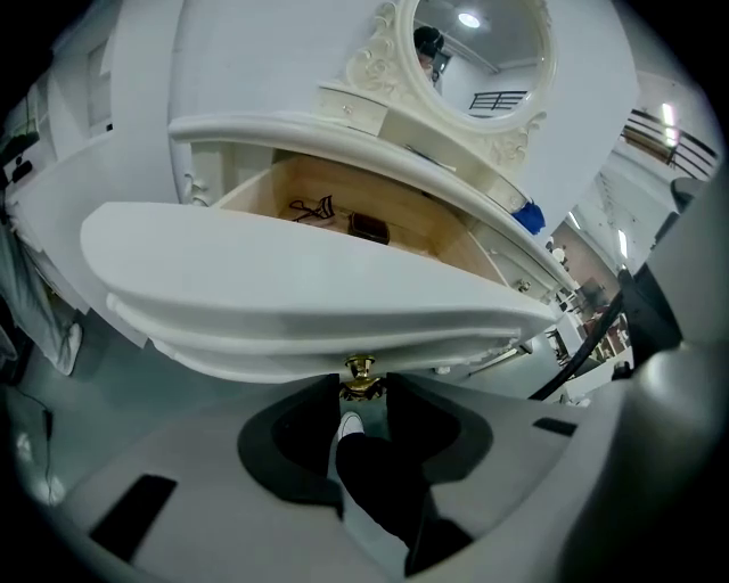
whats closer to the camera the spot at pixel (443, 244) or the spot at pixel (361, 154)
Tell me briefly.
The spot at pixel (361, 154).
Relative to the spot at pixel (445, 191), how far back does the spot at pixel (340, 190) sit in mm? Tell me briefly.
54 mm farther.
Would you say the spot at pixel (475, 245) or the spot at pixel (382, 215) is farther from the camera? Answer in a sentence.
The spot at pixel (382, 215) is further.
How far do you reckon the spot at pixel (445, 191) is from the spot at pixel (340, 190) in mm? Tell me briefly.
About 153 mm.
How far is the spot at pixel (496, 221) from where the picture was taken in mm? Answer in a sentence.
The depth is 219 mm.
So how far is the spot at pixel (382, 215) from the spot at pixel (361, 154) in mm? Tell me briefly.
roughly 133 mm
